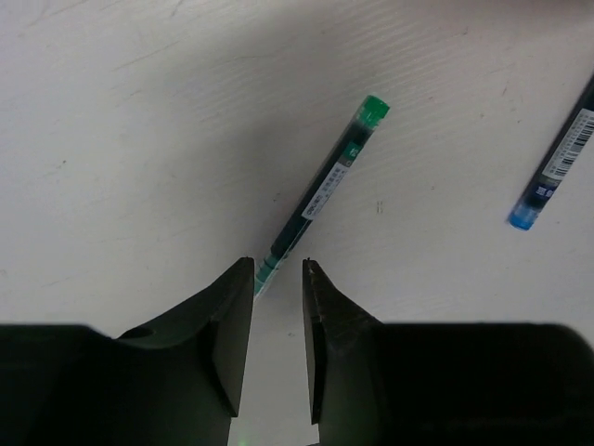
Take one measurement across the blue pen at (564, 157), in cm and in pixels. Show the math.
Actual span ≈ 1.1 cm
Endpoints: (550, 149), (573, 163)
Span in pixels = √((573 − 550)² + (163 − 149)²) = 27 px
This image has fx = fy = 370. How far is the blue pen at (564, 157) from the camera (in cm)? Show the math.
Depth = focal length × actual span / span in pixels = 370 × 1.1 / 27 = 15.1 cm
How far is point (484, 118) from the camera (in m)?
0.151
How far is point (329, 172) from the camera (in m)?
0.155
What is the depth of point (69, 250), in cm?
18.3
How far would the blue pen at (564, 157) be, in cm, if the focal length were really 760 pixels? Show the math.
Depth = focal length × actual span / span in pixels = 760 × 1.1 / 27 = 31.0 cm
